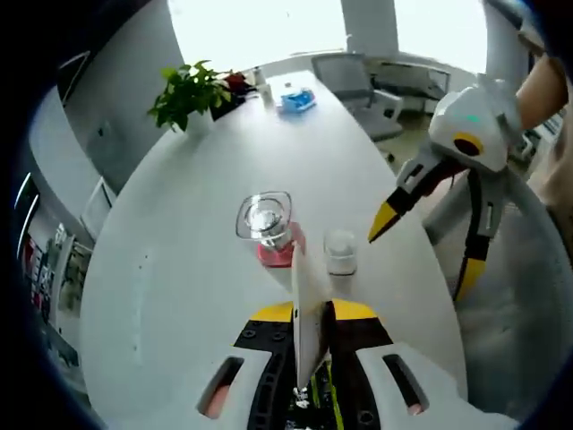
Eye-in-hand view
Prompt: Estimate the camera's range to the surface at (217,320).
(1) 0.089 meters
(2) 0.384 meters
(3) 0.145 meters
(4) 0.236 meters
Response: (4)

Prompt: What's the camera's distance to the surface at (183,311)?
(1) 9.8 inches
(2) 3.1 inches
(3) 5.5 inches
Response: (1)

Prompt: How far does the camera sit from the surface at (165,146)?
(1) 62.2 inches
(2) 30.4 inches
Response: (2)

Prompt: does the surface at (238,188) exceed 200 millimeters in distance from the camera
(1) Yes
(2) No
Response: (1)

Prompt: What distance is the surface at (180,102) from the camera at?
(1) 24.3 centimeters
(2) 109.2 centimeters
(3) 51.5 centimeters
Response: (3)

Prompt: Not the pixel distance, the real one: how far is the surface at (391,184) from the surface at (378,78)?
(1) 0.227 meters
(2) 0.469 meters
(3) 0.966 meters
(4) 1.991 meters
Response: (4)

